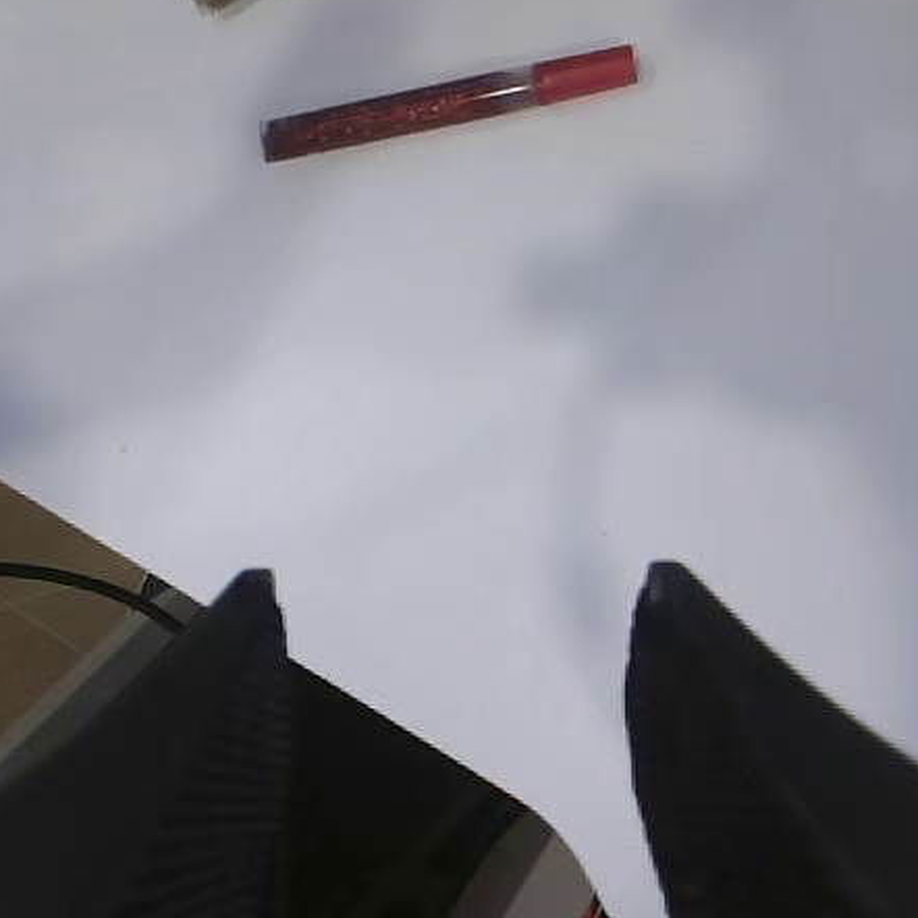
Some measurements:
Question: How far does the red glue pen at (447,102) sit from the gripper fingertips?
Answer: That's about 25.3 centimetres.

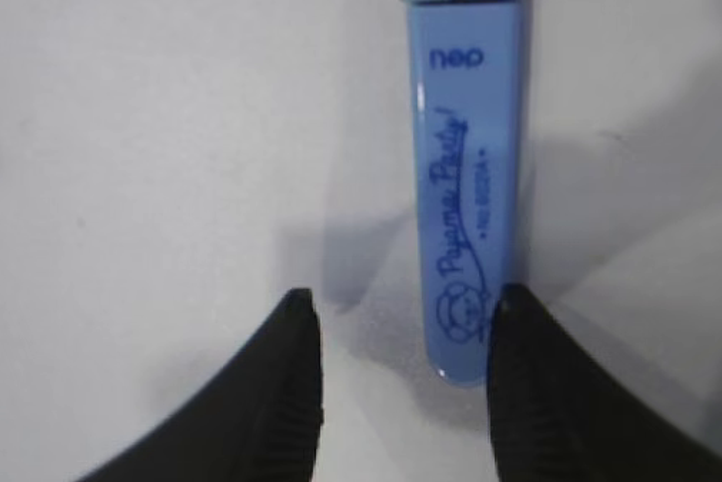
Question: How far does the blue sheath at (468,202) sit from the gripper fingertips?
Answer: That's about 2.1 centimetres.

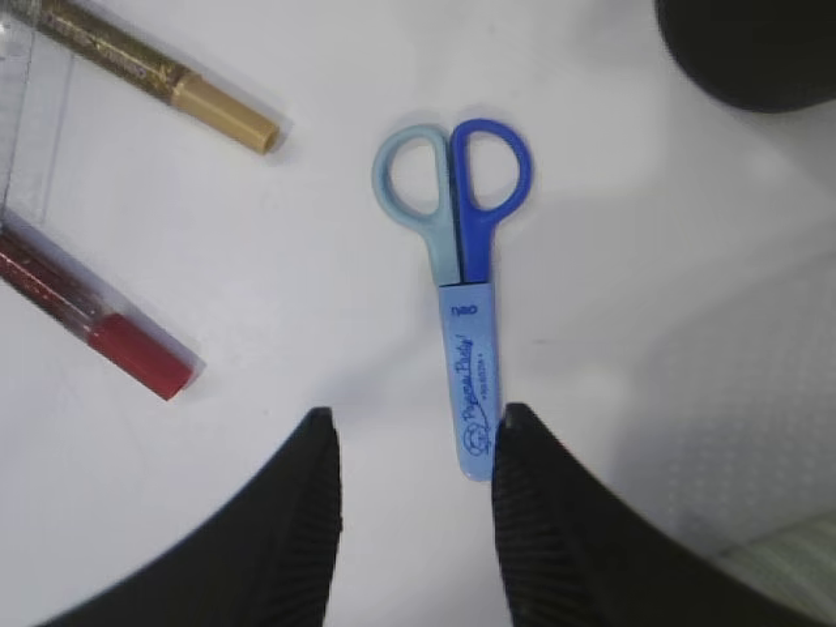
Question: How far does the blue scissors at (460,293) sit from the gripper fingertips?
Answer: That's about 9.8 centimetres.

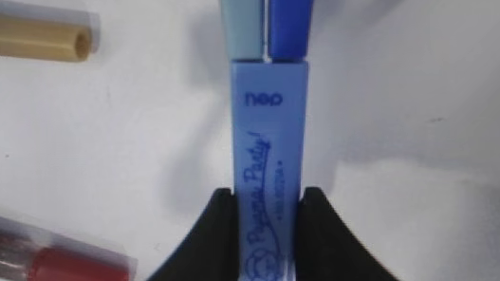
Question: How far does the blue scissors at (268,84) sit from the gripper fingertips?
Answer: That's about 3.7 centimetres.

